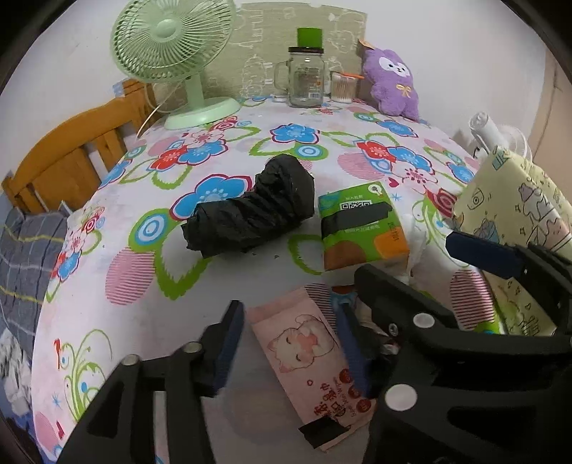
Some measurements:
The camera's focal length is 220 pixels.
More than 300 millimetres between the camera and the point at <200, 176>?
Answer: nope
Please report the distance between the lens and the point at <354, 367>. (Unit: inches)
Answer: 2.8 inches from the camera.
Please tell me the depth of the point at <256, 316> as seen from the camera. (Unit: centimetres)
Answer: Approximately 11.9 centimetres.
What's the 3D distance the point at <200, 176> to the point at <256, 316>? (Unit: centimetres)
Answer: 18.4 centimetres
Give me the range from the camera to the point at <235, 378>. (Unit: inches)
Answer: I'd estimate 4.3 inches.
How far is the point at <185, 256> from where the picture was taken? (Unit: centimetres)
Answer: The depth is 16.1 centimetres.
